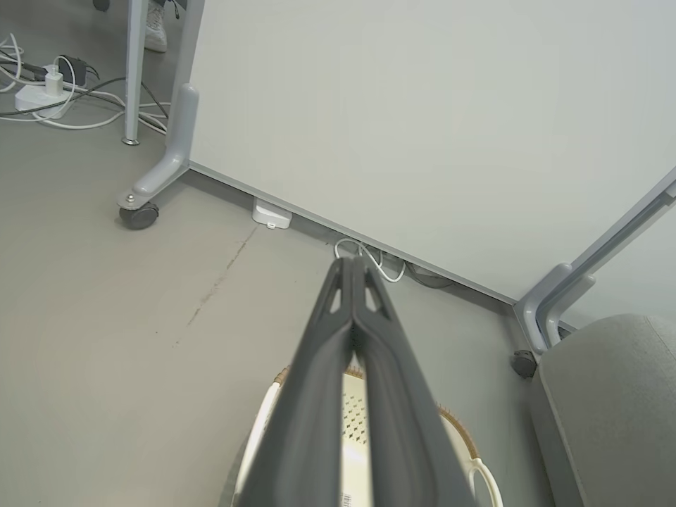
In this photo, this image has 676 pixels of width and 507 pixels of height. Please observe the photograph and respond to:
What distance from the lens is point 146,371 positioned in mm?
515

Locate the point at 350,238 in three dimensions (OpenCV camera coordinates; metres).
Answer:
(0.036, -0.041, 0.937)

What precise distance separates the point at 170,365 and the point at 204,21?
0.59m

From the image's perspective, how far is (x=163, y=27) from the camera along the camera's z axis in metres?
1.39

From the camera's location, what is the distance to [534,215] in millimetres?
742

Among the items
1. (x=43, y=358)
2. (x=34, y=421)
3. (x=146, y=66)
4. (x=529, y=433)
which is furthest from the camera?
(x=146, y=66)

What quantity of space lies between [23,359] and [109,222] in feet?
0.96

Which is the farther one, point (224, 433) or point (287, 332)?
point (287, 332)

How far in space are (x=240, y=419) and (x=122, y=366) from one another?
0.606 ft

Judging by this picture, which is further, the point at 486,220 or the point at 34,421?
the point at 486,220

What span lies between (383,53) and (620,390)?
68.5cm

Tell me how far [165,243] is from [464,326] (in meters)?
0.72

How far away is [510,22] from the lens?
1.752ft

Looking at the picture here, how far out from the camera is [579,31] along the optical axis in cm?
52.2

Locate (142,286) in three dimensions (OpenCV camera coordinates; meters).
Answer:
(-0.336, 0.056, 0.610)

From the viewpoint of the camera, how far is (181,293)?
2.062 feet

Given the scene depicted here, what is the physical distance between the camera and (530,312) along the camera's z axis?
0.89 meters

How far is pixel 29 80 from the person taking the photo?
0.86m

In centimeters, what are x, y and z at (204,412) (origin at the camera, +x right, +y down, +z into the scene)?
(-19.0, 22.8, 50.5)

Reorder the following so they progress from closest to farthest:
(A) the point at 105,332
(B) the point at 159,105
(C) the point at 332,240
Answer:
1. (A) the point at 105,332
2. (C) the point at 332,240
3. (B) the point at 159,105

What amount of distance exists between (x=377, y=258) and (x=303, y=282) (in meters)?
0.24

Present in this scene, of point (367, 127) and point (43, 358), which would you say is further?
point (367, 127)

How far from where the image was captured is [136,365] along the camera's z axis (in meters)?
0.52
